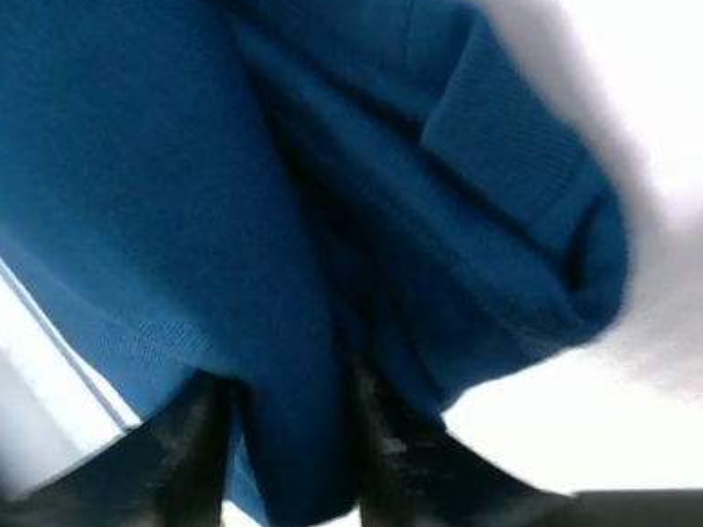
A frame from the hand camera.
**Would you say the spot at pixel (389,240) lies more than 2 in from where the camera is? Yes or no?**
yes

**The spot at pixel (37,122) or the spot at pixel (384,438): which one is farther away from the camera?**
The spot at pixel (37,122) is deeper.

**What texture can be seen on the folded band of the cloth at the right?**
It has fine, ribbed lines like knitted fabric.

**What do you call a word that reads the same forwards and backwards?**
It is called a palindrome.

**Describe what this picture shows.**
A close-up of crumpled blue fabric, with dark gripper fingers around it at the bottom and a pale surface behind.

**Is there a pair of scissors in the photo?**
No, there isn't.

